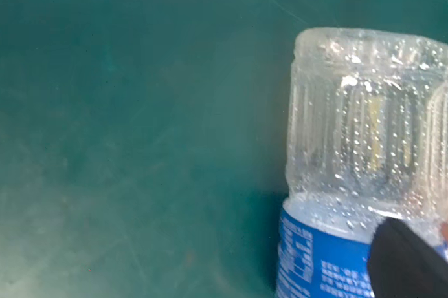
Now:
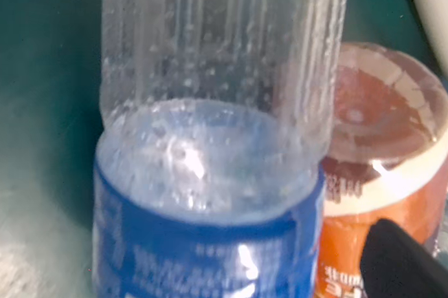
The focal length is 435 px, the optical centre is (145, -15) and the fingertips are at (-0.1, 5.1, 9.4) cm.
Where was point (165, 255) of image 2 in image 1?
[345, 266]
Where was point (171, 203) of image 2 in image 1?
[346, 231]
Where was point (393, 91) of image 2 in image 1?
out of view
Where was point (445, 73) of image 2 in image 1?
out of view
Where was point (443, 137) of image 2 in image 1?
out of view
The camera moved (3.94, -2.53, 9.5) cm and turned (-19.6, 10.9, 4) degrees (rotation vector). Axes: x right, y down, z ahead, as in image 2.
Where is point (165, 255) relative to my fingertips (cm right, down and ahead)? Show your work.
Same point in image 1: (345, 266)
Lens distortion: small
Without the rotation = (345, 266) rotated by (19.6, -10.9, -4) degrees = (243, 68)
Parallax in y = 68 - 255 = -187 px
Pixels from centre = 68 - (-15) = 83 px
Depth = (focal length · move down - pixels from centre · move ahead) / parallax = (435 · (-2.53) - 83 · 9.5) / (-187) = (-1100.55 - 788.5) / (-187) = -1889.05 / (-187) = 10.1 cm
Right of the camera ≈ 0.5 cm
Down from the camera ≈ 5.8 cm
From the fingertips = (right, down, depth) - fingertips = (0.5, 5.8, 10.1) - (-0.1, 5.1, 9.4) = (0.6, 0.7, 0.7) cm
Between the fingers? yes
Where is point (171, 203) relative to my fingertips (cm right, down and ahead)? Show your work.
Same point in image 1: (346, 231)
Lens distortion: small
Without the rotation = (346, 231) rotated by (19.6, -10.9, -4) degrees = (245, 43)
Parallax in y = 43 - 203 = -160 px
Pixels from centre = 43 - (-15) = 58 px
Depth = (focal length · move down - pixels from centre · move ahead) / parallax = (435 · (-2.53) - 58 · 9.5) / (-160) = (-1100.55 - 551) / (-160) = -1651.55 / (-160) = 10.3 cm
Right of the camera ≈ 0.6 cm
Down from the camera ≈ 4.8 cm
From the fingertips = (right, down, depth) - fingertips = (0.6, 4.8, 10.3) - (-0.1, 5.1, 9.4) = (0.7, -0.3, 0.9) cm
Between the fingers? maybe
